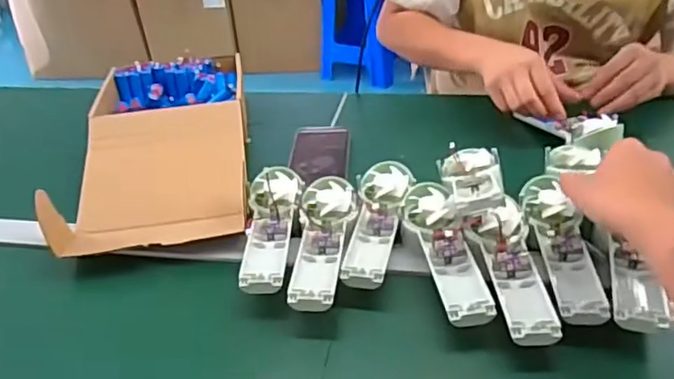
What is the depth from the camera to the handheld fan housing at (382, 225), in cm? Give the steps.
Edges: (393, 160), (352, 287)
Actual span across the line of sight ~ 14.0 cm
Span in the image = sqrt((393 - 352)**2 + (287 - 160)**2) = 133 px
Focal length ~ 600 px
Depth = focal length * actual span / span in the image = 600 * 14.0 / 133 = 63.2 cm
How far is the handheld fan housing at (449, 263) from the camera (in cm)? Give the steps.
Edges: (418, 182), (475, 326)
Actual span across the line of sight ~ 14.9 cm
Span in the image = sqrt((475 - 418)**2 + (326 - 182)**2) = 155 px
Depth = focal length * actual span / span in the image = 600 * 14.9 / 155 = 57.7 cm
